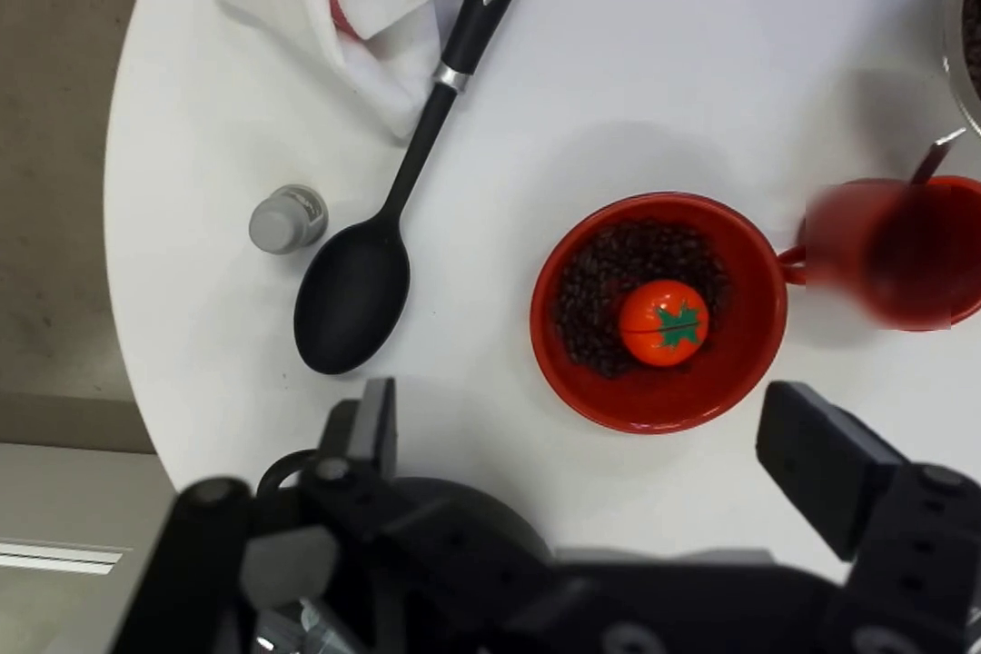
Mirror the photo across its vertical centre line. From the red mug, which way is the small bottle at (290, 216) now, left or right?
right
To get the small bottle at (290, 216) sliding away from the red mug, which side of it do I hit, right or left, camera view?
right
